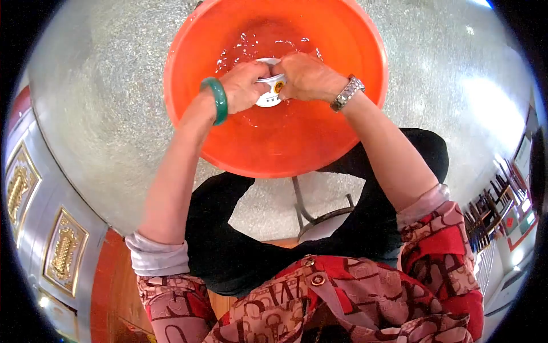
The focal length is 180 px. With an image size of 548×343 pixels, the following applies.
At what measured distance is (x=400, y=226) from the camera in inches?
7.27

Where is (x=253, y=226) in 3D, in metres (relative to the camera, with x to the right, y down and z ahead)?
(-0.118, 0.311, 0.946)

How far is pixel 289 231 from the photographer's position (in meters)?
1.01

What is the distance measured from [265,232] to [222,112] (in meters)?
0.91

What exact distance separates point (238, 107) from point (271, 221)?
80.1 centimetres

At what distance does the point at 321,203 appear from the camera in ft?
2.73

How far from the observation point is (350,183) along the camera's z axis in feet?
2.52

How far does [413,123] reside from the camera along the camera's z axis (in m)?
0.54

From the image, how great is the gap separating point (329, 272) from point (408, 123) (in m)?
0.69

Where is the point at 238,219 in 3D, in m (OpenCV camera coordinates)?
(-0.190, 0.250, 0.885)

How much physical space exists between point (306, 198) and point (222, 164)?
56.5 centimetres

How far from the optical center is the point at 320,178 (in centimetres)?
71.6

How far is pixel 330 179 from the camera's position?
2.394 ft

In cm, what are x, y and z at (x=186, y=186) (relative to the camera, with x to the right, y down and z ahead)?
(-10.5, 1.8, 18.8)

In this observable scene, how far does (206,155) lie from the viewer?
0.28 metres

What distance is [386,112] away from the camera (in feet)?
1.68
